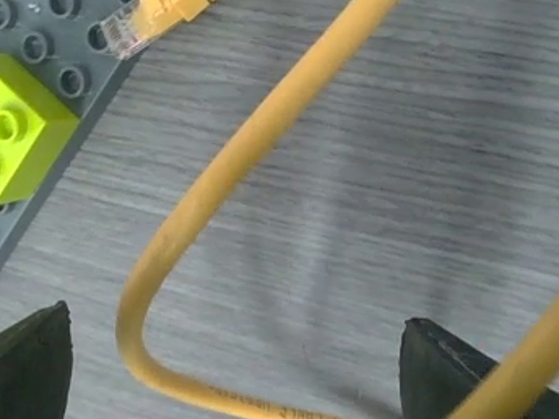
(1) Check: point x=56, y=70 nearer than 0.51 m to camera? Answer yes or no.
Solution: yes
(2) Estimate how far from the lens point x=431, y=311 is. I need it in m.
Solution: 0.198 m
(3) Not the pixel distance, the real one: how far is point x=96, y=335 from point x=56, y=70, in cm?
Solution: 8.8 cm
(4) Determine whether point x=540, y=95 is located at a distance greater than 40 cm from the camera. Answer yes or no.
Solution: no
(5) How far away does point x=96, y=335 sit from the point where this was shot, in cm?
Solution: 23.3 cm
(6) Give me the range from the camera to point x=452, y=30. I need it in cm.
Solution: 18.5 cm
